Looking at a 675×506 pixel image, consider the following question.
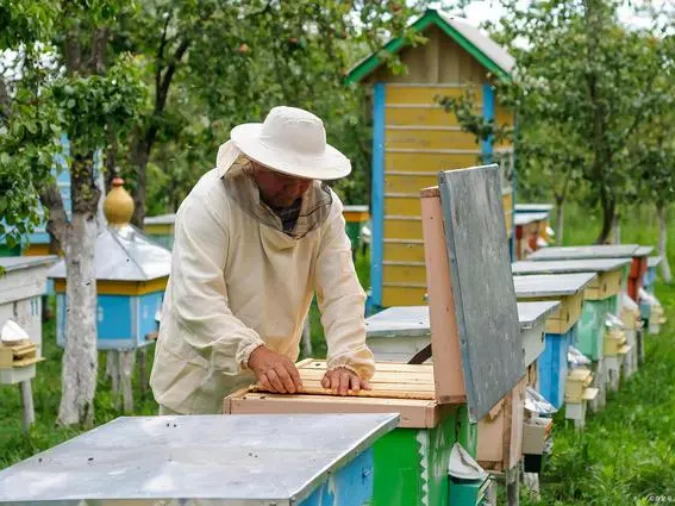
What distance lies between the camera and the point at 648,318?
423 inches

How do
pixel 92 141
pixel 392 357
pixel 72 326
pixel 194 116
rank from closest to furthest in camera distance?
pixel 392 357 < pixel 92 141 < pixel 72 326 < pixel 194 116

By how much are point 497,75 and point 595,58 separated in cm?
86

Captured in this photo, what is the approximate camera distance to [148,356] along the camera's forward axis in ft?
34.8

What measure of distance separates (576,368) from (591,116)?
3416mm

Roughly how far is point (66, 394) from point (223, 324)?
160 inches

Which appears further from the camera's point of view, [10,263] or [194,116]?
[194,116]

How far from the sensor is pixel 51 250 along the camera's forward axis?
12.4 m

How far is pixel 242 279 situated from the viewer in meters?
3.84

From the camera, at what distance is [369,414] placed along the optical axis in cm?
312

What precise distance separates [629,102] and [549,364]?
402cm

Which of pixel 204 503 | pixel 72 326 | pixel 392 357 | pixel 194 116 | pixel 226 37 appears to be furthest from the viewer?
pixel 194 116

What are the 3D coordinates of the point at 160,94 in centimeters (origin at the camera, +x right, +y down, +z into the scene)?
(-122, -109, 937)

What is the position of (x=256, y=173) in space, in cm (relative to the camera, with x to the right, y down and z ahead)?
(-23, -22, 383)

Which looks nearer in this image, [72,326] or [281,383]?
[281,383]

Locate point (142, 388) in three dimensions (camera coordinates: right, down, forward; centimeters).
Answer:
(-125, 87, 872)

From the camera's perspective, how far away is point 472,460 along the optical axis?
3.83m

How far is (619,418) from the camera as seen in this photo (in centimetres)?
767

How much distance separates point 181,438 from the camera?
9.37 ft

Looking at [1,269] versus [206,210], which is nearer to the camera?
[206,210]

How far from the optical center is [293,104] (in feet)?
31.1

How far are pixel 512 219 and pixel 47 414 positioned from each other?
4760 mm

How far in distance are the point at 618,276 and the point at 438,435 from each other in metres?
4.92
